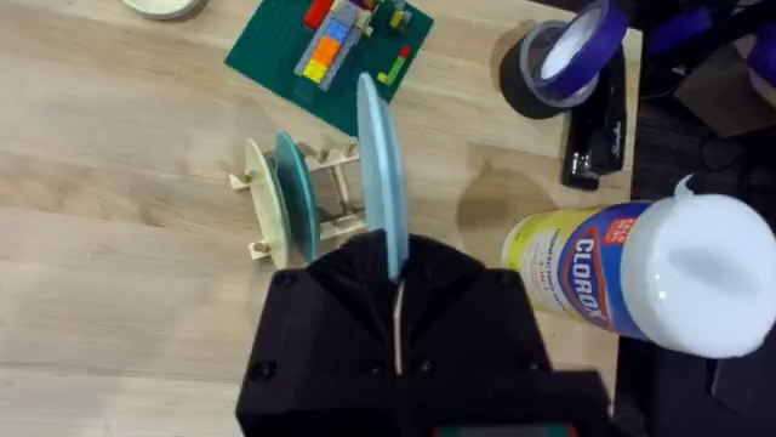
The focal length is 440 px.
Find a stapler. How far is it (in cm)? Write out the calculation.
Location: (594, 135)
Endpoints: (567, 116), (626, 119)
Size in the image = sqrt((626 - 567)^2 + (119 - 116)^2) = 59 px
Actual size: about 6.8 cm
Distance = focal length * actual size / size in the image = 440 * 6.8 / 59 = 50.7 cm
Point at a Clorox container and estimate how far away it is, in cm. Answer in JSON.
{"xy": [631, 279], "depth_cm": 29.6}
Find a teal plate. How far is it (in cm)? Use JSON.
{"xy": [294, 192], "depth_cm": 35.3}
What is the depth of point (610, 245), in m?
0.320
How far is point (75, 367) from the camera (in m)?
0.391
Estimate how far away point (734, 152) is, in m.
1.678
